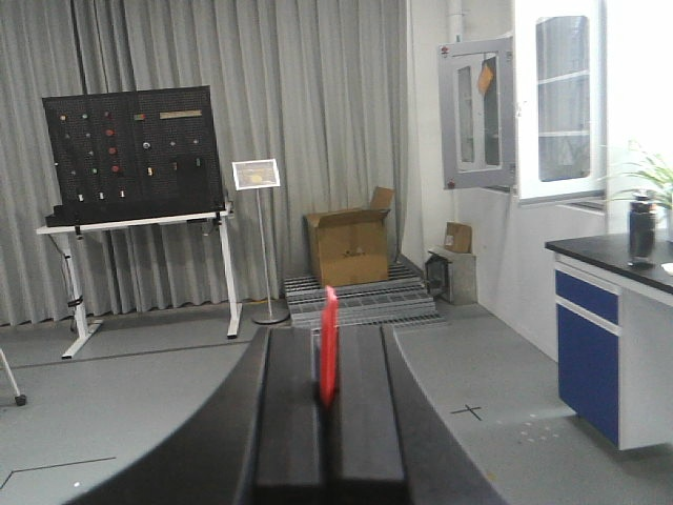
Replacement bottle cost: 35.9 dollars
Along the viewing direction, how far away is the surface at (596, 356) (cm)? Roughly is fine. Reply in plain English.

Along the camera's viewing axis, the surface at (596, 356) is 189 cm out.

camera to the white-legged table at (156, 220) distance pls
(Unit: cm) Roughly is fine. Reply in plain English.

The distance from the camera to the white-legged table at (156, 220) is 320 cm.

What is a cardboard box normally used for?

It is used for storing or shipping things.

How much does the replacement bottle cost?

35.9 dollars

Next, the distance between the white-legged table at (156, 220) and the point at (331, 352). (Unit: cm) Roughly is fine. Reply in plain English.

The estimated distance from the point at (331, 352) to the white-legged table at (156, 220) is 328 cm.

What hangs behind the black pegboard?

Curtains

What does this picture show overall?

A gripper holding a thin red object in a room with a grey floor, a pegboard on a table, long grey curtains, a cardboard box and a blue-and-white cabinet.

